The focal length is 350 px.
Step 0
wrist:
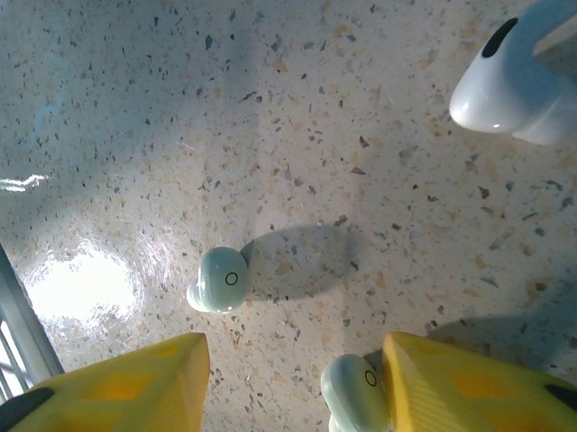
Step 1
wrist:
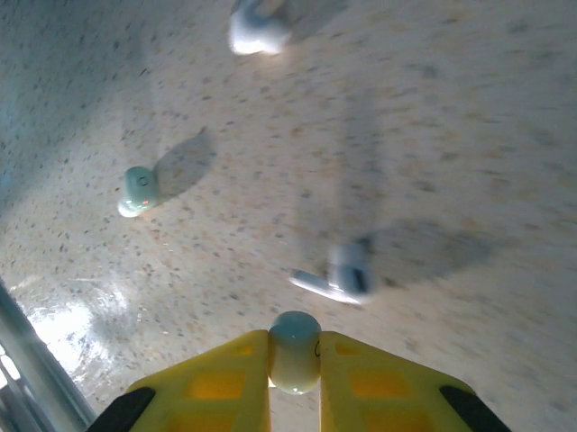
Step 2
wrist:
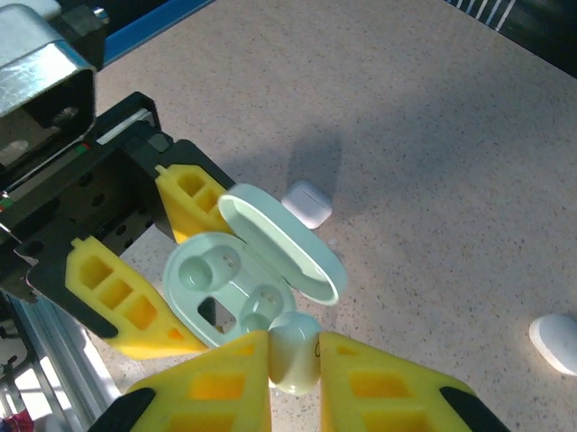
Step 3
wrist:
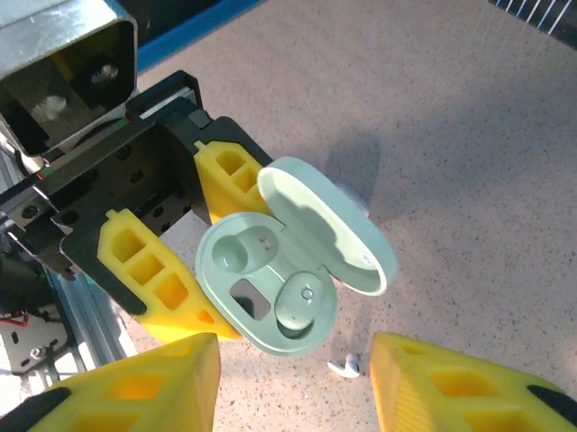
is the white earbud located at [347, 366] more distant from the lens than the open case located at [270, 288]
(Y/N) Y
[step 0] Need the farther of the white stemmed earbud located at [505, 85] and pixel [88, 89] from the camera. Pixel [88, 89] is farther.
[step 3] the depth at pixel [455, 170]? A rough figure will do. 17 in or so.
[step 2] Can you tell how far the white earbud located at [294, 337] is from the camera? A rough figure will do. I'd say 3 in.
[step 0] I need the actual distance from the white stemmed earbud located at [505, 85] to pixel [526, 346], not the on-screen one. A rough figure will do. Roughly 2 in.
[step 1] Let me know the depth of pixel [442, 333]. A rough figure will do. Pixel [442, 333] sits about 5 in away.
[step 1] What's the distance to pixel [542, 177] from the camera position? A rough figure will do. Depth: 4 in.
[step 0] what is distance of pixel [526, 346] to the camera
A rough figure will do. About 3 in from the camera.
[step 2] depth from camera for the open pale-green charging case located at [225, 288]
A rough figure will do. Looks like 6 in.
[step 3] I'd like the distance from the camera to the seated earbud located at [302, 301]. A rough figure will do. 5 in or so.
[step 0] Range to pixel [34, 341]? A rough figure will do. It's 8 in away.
